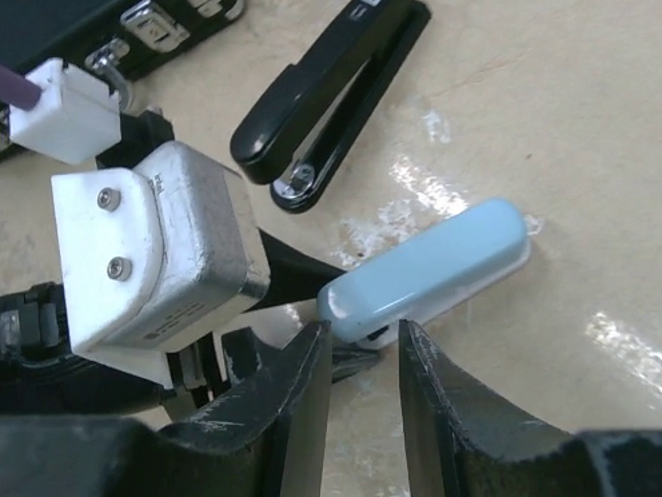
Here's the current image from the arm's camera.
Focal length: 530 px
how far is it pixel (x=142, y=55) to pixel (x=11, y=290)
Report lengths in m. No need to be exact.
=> Best guess: 0.22 meters.
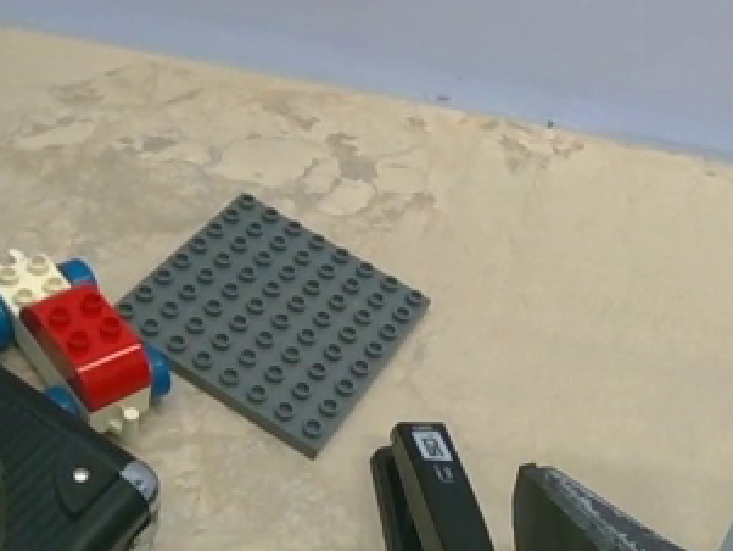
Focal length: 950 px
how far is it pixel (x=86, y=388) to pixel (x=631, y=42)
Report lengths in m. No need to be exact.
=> Best guess: 0.47 meters.
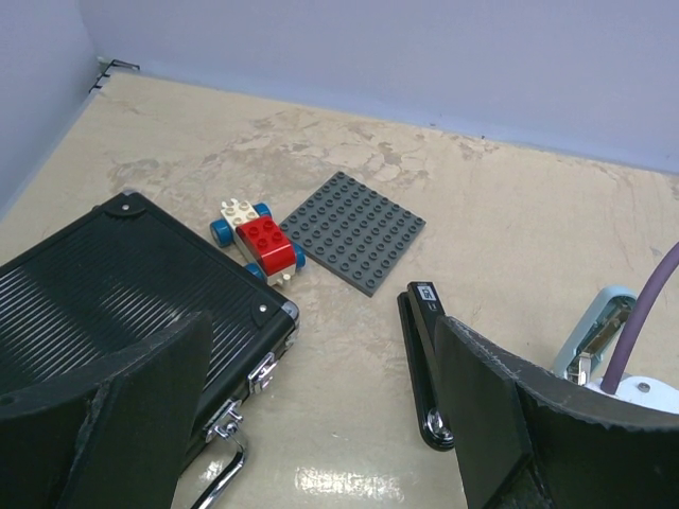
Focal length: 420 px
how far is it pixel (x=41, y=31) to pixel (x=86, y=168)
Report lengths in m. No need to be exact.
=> Best guess: 0.18 meters.
